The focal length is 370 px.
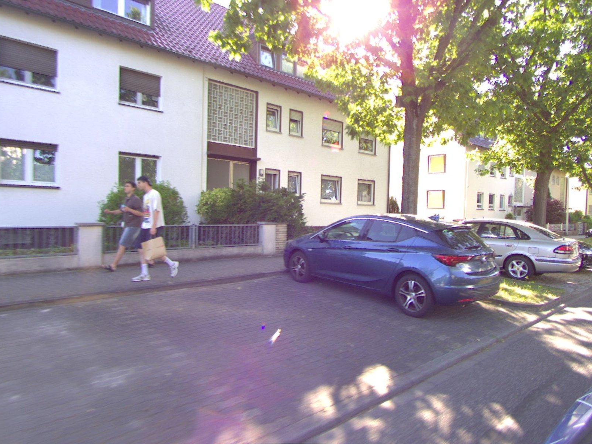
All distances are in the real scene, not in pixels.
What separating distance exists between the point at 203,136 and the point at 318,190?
6475 mm

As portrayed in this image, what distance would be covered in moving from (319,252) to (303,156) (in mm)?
11180

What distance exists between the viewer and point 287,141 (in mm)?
16974

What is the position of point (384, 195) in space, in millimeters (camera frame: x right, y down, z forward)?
(5286, -1519, 21849)

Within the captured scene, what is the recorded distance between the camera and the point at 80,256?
7381 mm

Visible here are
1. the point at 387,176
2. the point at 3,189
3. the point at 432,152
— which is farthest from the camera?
the point at 432,152

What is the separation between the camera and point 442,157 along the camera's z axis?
1165 inches

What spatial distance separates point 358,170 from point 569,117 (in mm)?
9548

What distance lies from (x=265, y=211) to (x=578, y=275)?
859 centimetres

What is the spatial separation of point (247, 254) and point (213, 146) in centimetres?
649

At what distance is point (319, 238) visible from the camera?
714 cm

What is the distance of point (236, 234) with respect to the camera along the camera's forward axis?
12.1 metres

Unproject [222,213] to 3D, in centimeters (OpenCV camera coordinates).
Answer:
(-257, -29, 1277)

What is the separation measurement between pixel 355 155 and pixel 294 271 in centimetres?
1351

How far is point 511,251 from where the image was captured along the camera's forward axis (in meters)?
9.11

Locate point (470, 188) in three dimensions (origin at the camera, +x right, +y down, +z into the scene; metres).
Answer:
(13.49, -2.50, 28.47)

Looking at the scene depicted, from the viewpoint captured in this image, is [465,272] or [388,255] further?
[388,255]

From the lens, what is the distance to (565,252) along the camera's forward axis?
27.5 ft

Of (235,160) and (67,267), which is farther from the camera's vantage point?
(235,160)

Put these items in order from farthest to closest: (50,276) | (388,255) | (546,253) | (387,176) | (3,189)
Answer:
1. (387,176)
2. (3,189)
3. (546,253)
4. (50,276)
5. (388,255)

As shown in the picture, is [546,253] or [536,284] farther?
[546,253]

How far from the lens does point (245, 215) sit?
1142 centimetres

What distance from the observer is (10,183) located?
1064 centimetres
